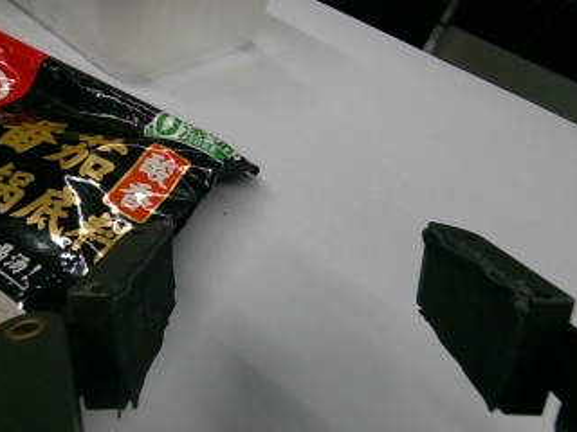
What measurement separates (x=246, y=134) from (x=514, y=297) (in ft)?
0.58

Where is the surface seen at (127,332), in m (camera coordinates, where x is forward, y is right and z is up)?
(0.066, -0.028, -0.020)

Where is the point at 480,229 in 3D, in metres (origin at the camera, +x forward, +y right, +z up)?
(0.224, 0.105, -0.007)

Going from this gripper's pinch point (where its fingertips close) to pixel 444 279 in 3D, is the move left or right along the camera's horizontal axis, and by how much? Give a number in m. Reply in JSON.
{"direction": "right", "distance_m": 0.034}

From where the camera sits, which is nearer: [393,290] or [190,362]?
[190,362]

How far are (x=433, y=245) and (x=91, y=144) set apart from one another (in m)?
0.12

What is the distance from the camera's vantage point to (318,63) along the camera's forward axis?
0.31m

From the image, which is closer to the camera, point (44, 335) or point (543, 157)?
point (44, 335)

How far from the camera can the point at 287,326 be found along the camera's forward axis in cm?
15.0

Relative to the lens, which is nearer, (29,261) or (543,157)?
(29,261)

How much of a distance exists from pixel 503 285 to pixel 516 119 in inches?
12.43

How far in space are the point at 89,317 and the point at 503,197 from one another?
254mm

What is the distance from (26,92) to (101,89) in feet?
0.11

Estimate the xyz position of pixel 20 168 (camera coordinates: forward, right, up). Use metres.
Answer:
(0.130, -0.094, 0.017)

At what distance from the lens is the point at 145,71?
22.6cm

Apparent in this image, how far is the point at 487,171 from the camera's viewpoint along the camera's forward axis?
268 mm

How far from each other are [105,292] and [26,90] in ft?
0.49

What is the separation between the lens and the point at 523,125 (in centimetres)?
33.2

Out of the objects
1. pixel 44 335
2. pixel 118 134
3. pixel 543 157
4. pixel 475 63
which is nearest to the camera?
pixel 44 335

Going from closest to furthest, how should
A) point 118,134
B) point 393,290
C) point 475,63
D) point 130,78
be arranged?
point 118,134 < point 393,290 < point 130,78 < point 475,63

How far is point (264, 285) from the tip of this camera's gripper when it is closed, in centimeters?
5.2

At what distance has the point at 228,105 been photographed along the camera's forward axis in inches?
9.34

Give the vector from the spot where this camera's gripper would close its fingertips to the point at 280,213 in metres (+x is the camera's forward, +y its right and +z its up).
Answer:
(0.076, -0.004, 0.008)

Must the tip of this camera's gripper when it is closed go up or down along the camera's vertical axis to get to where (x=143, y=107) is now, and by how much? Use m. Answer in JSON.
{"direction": "up", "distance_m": 0.054}

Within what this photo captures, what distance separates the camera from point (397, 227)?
0.20 m

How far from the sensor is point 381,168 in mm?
237

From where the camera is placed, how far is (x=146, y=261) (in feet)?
0.25
